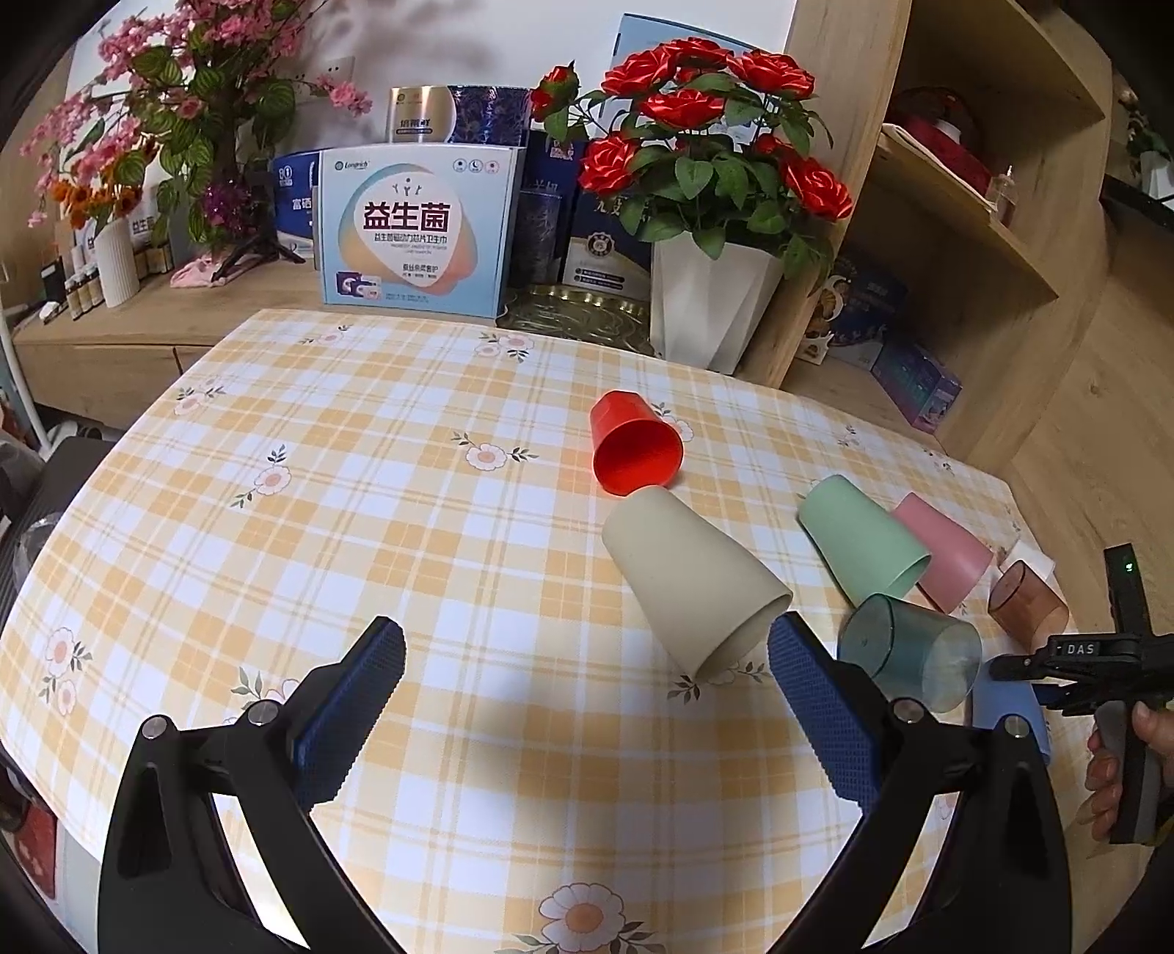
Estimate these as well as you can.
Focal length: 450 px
- the rose pot-the beige cup closer to camera: The beige cup
- the beige cup measured width: 6.1 centimeters
